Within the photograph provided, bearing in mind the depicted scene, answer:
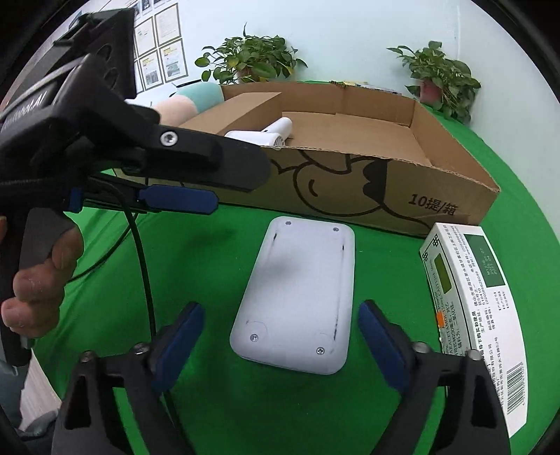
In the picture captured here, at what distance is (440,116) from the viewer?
22.69 inches

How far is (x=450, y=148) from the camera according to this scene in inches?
7.38

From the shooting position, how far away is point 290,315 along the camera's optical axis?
0.121 metres

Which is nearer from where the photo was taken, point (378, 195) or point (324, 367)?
point (324, 367)

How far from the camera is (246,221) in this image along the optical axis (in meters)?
0.204

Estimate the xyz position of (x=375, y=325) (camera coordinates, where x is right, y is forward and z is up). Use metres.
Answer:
(0.047, 0.090, -0.040)

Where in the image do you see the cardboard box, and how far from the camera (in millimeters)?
(350, 196), 166 millimeters

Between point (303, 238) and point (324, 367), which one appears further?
point (303, 238)

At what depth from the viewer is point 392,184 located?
14.4 cm

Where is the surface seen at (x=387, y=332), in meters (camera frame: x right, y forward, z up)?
(0.047, 0.078, -0.039)

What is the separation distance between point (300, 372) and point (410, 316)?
0.299 feet

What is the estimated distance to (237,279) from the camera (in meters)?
0.164

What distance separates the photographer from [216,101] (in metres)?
0.297

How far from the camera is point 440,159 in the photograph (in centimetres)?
21.8

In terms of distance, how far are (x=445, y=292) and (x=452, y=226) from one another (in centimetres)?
5.7

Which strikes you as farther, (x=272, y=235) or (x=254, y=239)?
(x=254, y=239)

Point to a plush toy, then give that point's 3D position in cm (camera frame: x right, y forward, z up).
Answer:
(186, 102), at (-14.3, 25.3, 21.7)

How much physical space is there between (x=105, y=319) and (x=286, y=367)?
16.7 centimetres

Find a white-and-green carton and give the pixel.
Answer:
(469, 298)

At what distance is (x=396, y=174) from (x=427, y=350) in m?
0.123
